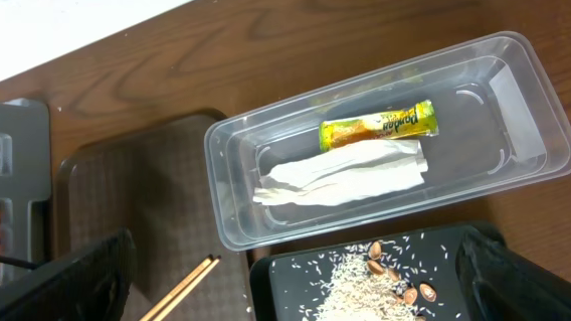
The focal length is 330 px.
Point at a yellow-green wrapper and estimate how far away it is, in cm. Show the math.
Pixel: (411, 121)
Edges: (320, 134), (434, 117)
Size in pixels = √((434 − 320)² + (134 − 117)²) = 115 px
True size ≈ 12.8 cm
Distance = focal length × true size / size in pixels = 330 × 12.8 / 115 = 36.7 cm
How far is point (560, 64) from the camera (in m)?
0.354
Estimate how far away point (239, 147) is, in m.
0.403
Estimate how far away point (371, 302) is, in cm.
36.4
